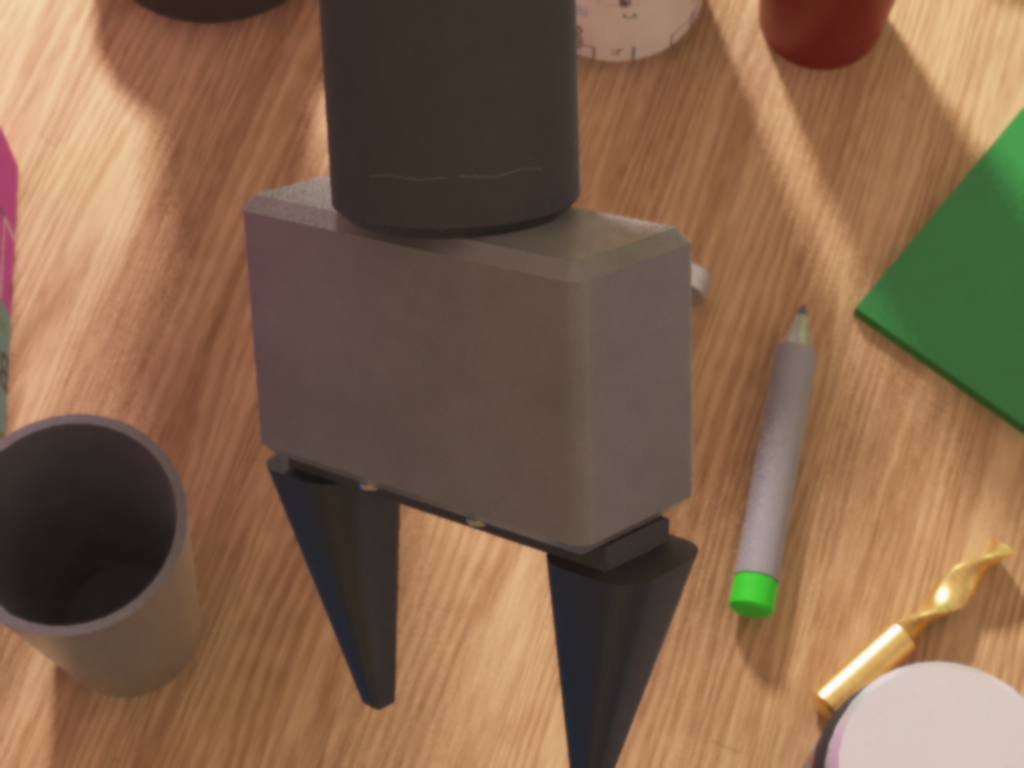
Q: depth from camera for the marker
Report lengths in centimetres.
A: 69.9
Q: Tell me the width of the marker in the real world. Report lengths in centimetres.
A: 1.4
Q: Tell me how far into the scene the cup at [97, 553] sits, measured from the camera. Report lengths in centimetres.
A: 68.5
